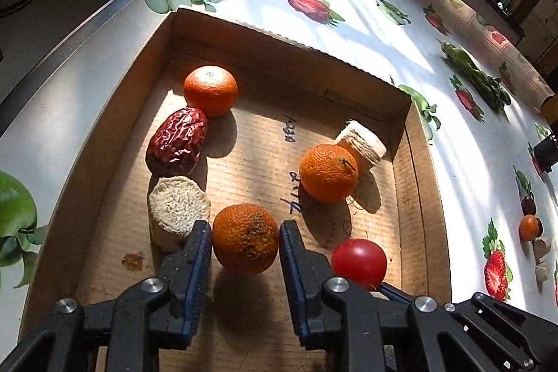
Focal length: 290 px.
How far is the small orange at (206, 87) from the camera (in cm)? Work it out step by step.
Physical size ≈ 3.4 cm
Opposite edges: (186, 76), (235, 103)
Size in pixels = √((235 - 186)² + (103 - 76)²) = 56 px
Distance = focal length × physical size / size in pixels = 290 × 3.4 / 56 = 17.6 cm
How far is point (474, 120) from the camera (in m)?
0.312
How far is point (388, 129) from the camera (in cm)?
23.0
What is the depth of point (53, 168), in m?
0.135
